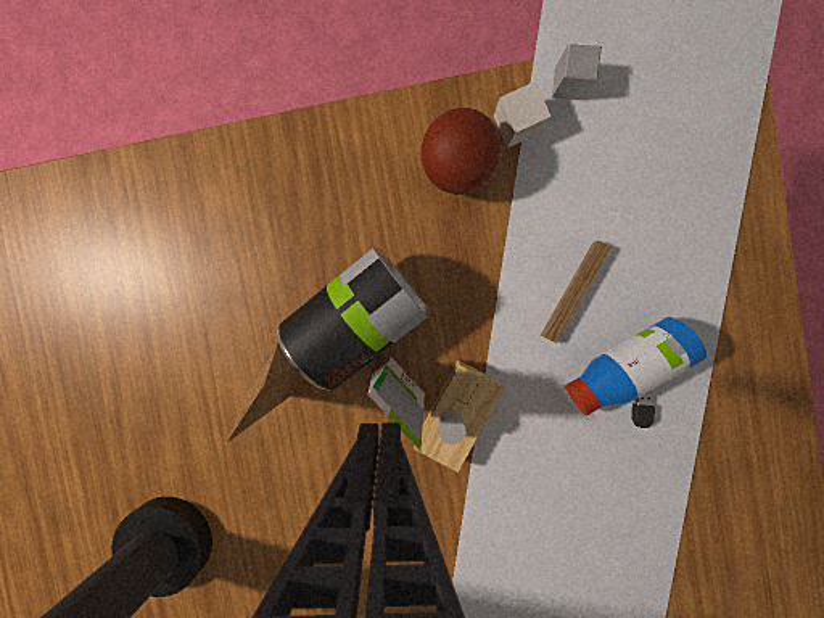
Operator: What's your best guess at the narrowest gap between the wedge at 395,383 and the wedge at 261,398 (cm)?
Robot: Approximately 5.7 cm
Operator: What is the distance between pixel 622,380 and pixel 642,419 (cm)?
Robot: Approximately 6.6 cm
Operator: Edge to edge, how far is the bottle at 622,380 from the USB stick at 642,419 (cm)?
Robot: Approximately 1.1 cm
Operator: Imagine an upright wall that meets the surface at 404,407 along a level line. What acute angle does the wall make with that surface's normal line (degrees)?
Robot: Approximately 90°
